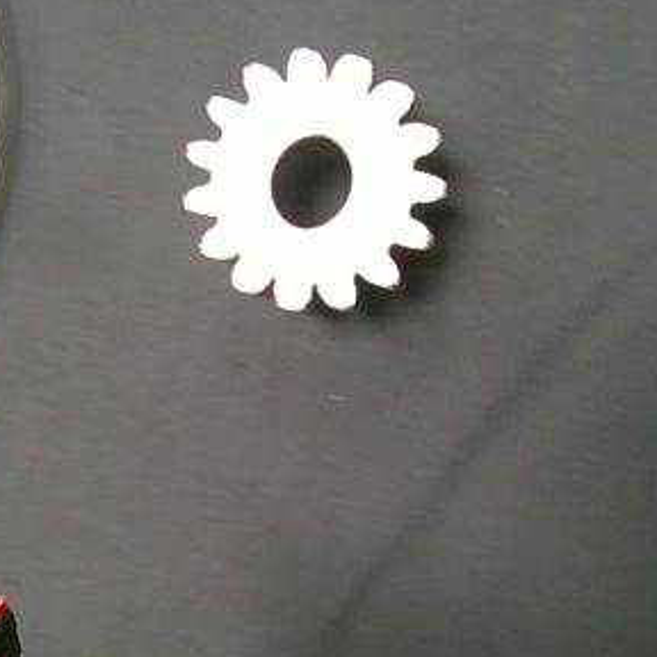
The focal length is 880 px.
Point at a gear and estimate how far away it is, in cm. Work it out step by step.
Pixel: (286, 256)
Edges: (212, 176), (444, 186)
Size in the image = sqrt((444 - 212)^2 + (186 - 176)^2) = 232 px
Physical size ≈ 3.9 cm
Distance from the camera = focal length * physical size / size in the image = 880 * 3.9 / 232 = 14.8 cm
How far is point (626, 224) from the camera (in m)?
0.155
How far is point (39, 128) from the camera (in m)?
0.176
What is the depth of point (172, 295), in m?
0.174
